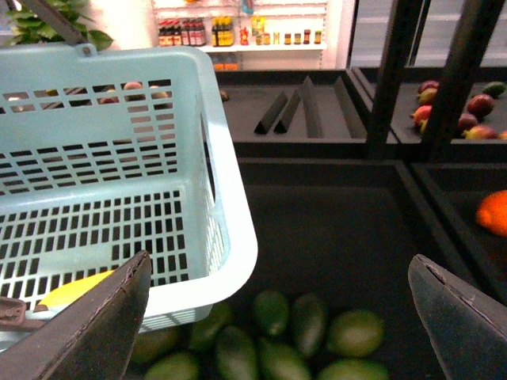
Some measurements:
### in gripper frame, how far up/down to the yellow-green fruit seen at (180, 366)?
Down: 0.299m

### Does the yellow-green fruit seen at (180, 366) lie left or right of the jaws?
Left

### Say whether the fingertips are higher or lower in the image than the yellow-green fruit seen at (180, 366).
Higher

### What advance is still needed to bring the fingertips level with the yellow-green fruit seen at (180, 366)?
0.146m

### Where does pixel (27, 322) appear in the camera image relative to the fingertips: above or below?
Below

